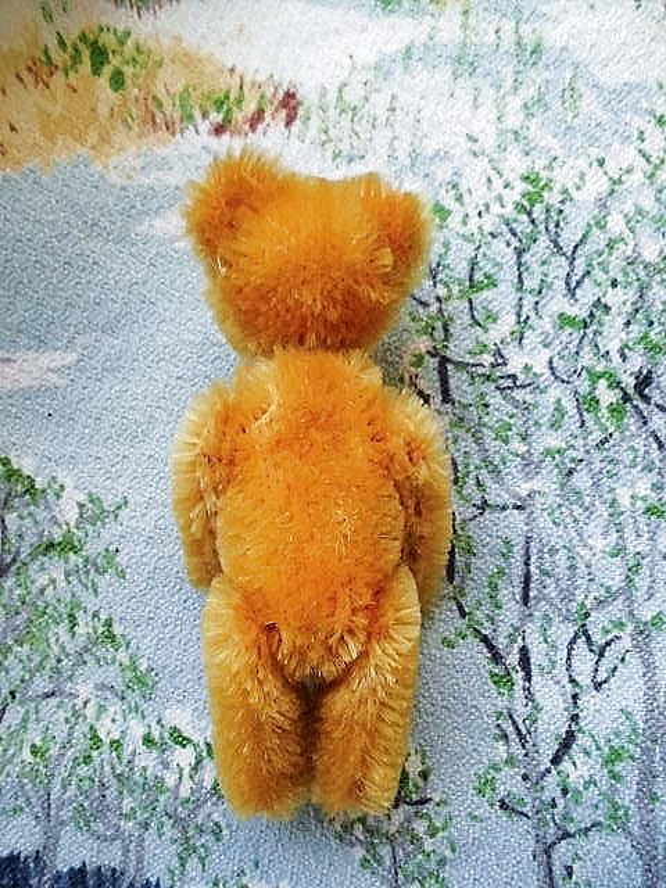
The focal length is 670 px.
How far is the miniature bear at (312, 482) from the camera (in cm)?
9.8
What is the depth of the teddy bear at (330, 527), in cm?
9.8
